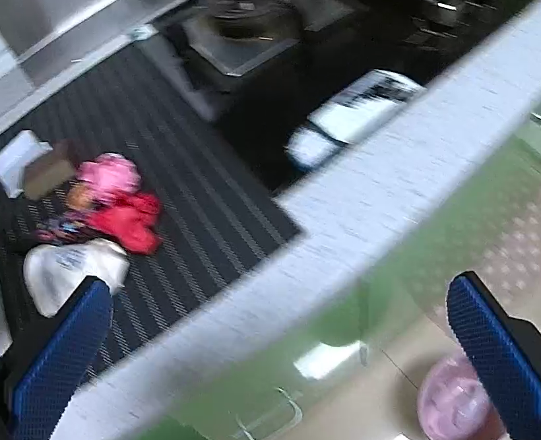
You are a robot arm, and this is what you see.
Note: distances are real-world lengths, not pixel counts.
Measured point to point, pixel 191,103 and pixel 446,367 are 66.2 centimeters apart.
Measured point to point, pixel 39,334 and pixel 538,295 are 119.1 centimeters apart.
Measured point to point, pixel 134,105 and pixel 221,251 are 24.3 centimeters apart.
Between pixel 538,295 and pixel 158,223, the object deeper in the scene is pixel 538,295.
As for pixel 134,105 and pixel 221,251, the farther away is pixel 134,105.
